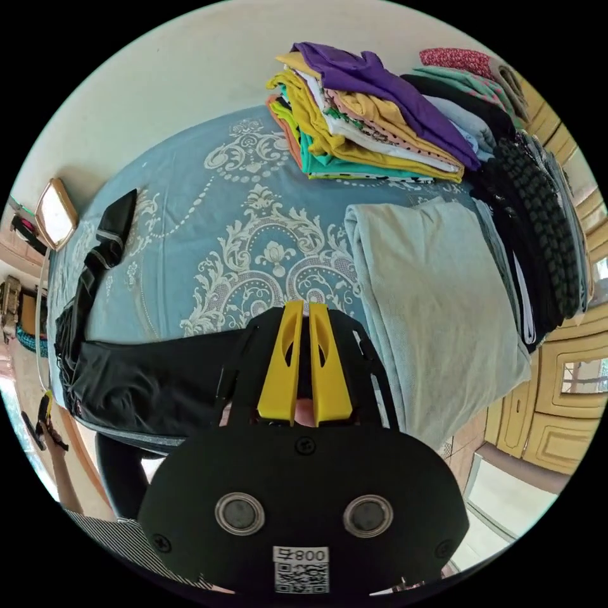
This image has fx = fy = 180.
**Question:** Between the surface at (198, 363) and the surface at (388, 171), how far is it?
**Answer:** 433 mm

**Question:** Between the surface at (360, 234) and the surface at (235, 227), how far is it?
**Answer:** 198 mm

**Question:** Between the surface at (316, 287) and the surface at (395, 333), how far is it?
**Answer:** 120 mm

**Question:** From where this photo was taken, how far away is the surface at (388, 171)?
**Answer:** 230 mm

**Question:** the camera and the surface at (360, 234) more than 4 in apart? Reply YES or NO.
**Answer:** YES

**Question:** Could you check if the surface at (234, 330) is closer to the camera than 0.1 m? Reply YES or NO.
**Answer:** NO

